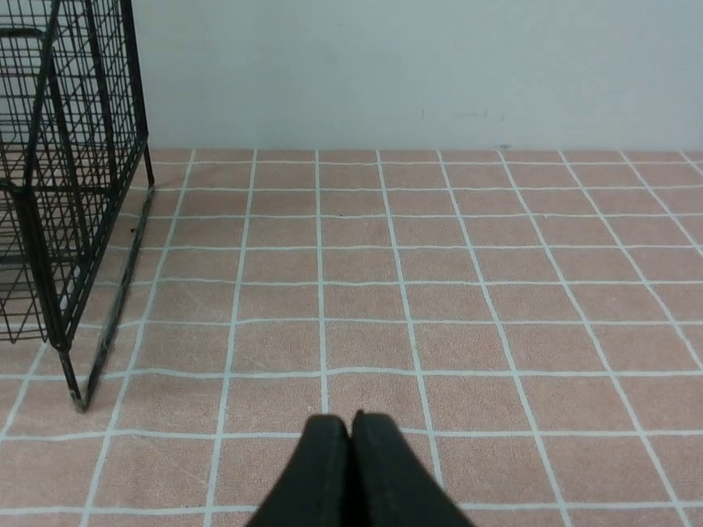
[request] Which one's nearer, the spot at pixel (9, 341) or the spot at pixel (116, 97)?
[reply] the spot at pixel (9, 341)
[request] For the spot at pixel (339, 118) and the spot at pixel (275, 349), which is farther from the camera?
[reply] the spot at pixel (339, 118)
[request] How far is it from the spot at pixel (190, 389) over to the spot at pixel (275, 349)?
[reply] 50mm
